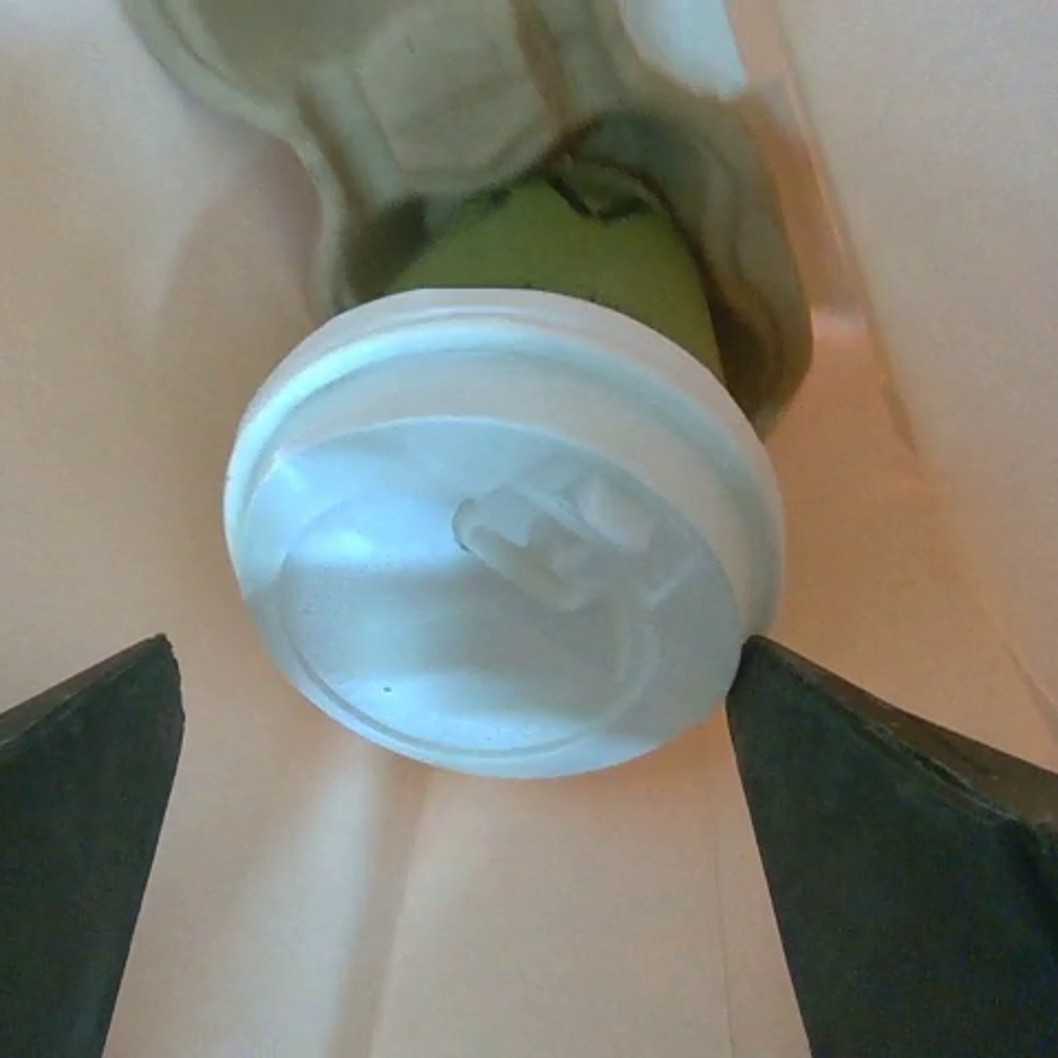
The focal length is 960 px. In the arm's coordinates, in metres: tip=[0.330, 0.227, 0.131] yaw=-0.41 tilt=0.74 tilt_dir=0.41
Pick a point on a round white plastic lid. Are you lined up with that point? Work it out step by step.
Round white plastic lid: at (508, 527)
Where the gripper would land if lowered straight down: (451, 657)
Error right in the picture ≈ 0.005 m
Error up in the picture ≈ 0.024 m
Picture right, in the arm's axes = (cos(yaw), sin(yaw)) = (cos(-0.41), sin(-0.41)) = (0.917, -0.399)
Picture up, in the arm's axes = (-sin(yaw), cos(yaw)) = (0.399, 0.917)
Move = error right × picture right + error up × picture up = 0.005 × (0.917, -0.399) + 0.024 × (0.399, 0.917) = (0.014, 0.020) m
Target = tip + move = (0.330, 0.227) + (0.014, 0.020) = (0.344, 0.247) m
Length of the move = √(0.014² + 0.020²) = 0.024 m
Lined up (within 0.02 m)? 0.024 ≥ 0.02, so no
